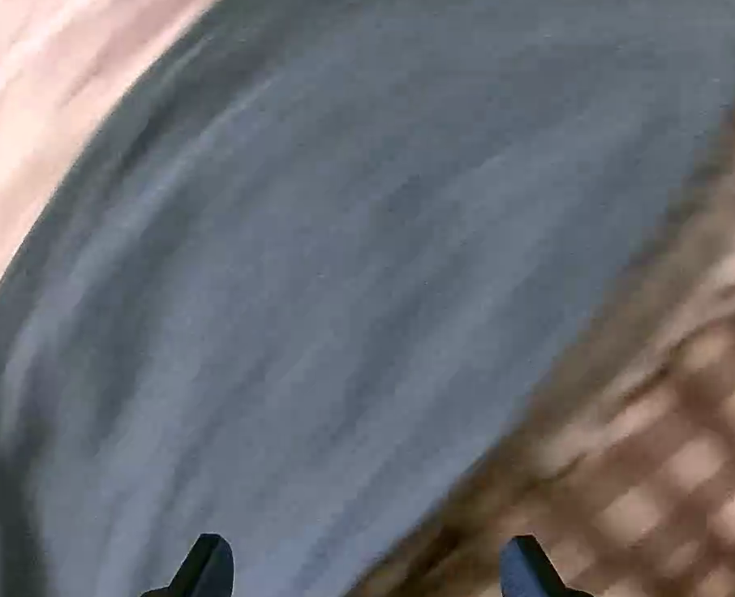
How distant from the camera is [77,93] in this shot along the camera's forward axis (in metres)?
0.132

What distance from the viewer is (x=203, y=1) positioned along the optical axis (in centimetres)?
12.1

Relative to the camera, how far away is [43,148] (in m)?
0.135

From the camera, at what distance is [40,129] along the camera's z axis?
0.444 ft

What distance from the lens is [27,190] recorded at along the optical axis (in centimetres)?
13.7

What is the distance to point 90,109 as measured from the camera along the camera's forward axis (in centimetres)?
13.0

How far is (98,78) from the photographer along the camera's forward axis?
130mm
